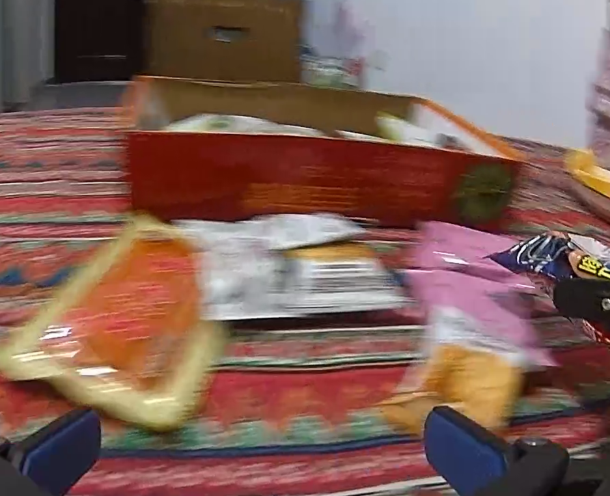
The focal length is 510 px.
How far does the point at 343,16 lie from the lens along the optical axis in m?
2.319

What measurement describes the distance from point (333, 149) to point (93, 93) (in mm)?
4121

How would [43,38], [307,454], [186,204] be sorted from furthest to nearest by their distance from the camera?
[43,38] → [186,204] → [307,454]

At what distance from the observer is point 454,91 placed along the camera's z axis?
1.454 meters

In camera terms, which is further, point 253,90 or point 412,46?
point 412,46

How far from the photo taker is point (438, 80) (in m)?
1.536

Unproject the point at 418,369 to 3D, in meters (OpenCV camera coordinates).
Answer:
(0.059, 0.062, 0.253)

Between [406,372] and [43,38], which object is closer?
[406,372]

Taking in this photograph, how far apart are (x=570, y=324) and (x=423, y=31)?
1.519 metres

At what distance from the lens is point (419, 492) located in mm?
188

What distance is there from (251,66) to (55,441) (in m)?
1.226

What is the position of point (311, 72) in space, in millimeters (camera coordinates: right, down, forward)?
(36, -728, 2041)

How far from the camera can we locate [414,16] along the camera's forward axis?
165.0cm

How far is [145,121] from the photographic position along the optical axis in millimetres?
433

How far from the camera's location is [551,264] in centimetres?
24.3

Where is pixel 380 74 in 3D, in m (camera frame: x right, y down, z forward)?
(0.309, -0.696, 1.954)

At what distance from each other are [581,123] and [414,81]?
81.7 cm

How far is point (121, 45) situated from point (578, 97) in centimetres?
427.0

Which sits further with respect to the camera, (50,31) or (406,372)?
(50,31)

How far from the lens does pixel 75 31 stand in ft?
13.271

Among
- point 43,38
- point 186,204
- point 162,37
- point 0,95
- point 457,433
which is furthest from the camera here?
point 43,38

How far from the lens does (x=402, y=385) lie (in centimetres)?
24.6

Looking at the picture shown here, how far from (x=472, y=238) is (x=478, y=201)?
0.062 m
